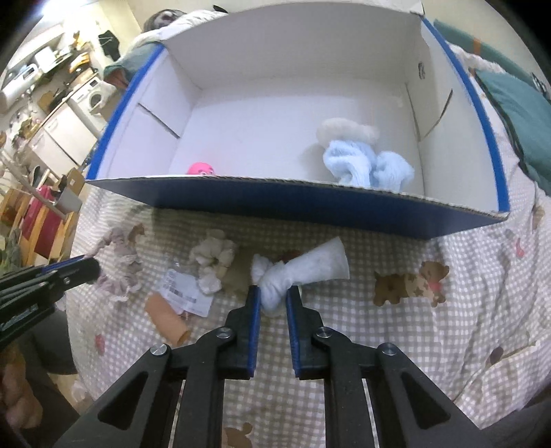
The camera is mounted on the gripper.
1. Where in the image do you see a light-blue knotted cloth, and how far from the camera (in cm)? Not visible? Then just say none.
column 365, row 165, 14.5 cm
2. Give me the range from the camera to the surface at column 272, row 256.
Approx. 18.9 cm.
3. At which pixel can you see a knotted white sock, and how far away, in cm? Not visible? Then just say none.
column 303, row 269, 12.6 cm
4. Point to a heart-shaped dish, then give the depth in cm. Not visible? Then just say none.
none
